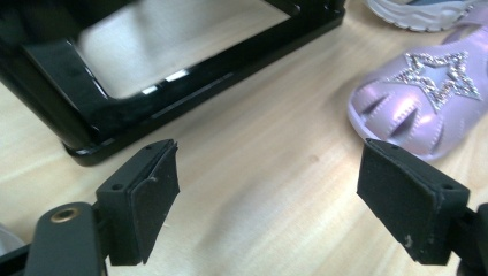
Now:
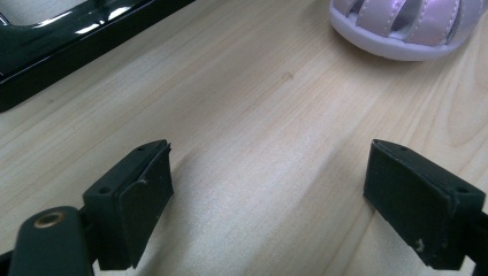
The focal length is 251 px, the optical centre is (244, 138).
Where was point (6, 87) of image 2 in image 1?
[102, 148]
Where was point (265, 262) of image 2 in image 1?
out of view
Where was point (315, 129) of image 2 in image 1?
[333, 208]
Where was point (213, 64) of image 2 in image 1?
[255, 142]
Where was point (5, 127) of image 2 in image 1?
[95, 177]
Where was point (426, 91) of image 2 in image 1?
hidden
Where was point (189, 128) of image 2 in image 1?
[235, 196]
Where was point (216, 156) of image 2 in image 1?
[255, 223]
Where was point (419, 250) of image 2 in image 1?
on the gripper
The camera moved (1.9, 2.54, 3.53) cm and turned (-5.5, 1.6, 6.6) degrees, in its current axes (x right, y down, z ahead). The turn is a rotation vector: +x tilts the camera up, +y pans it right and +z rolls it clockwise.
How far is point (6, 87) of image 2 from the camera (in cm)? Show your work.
In image 1: (102, 148)
Lens distortion: small
Without the rotation = (102, 148) rotated by (5.5, -1.6, -6.6) degrees = (94, 141)
Parallax in x = 94 − 6 = 88 px
Pixels from centre = 94 − 244 = -150 px
Depth = (focal length × move right − pixels from centre × move ahead) ÷ parallax = (251 × 1.9 − (-150) × 3.53) ÷ 88 = (476.9 − (-529.5)) ÷ 88 = 1006.4 ÷ 88 = 11.4 cm
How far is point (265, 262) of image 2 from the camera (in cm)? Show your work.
In image 1: out of view, so can't triangulate
Estimated depth ≈ 9.0 cm
